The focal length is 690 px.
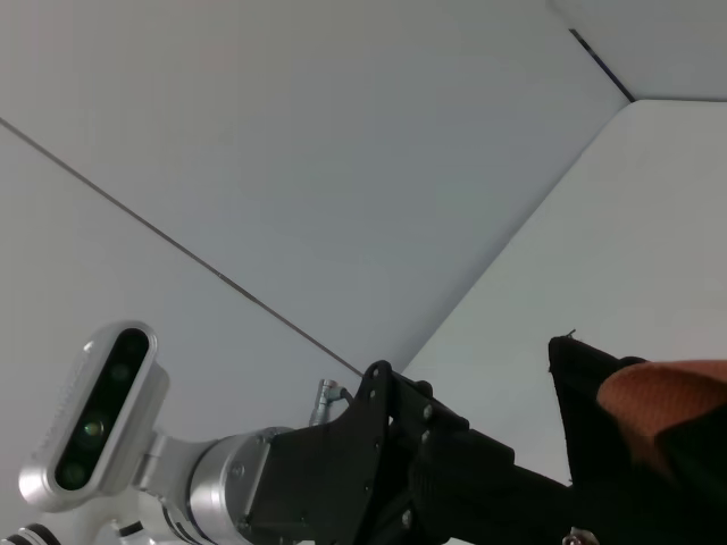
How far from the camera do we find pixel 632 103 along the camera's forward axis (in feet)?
2.555

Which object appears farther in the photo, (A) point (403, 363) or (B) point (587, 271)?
(A) point (403, 363)

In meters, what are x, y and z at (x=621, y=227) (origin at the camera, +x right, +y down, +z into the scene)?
(0.230, -0.043, 0.635)

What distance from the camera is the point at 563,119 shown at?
78.4cm

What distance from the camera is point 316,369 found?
2.513ft

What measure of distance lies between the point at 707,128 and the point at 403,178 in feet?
0.959

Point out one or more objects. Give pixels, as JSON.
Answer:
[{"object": "strap", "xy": [670, 402]}]

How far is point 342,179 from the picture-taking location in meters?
0.718

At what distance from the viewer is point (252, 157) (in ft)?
2.237

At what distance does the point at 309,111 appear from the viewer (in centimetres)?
68.9

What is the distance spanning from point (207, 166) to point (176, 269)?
10.7 cm

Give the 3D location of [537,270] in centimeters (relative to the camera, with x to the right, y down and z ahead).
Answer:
(16.9, -0.4, 69.9)

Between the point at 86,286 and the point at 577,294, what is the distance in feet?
1.511

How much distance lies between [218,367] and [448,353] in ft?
0.798

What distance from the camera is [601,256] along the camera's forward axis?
632mm

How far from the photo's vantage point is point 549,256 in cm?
69.9

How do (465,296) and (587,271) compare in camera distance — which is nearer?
(587,271)
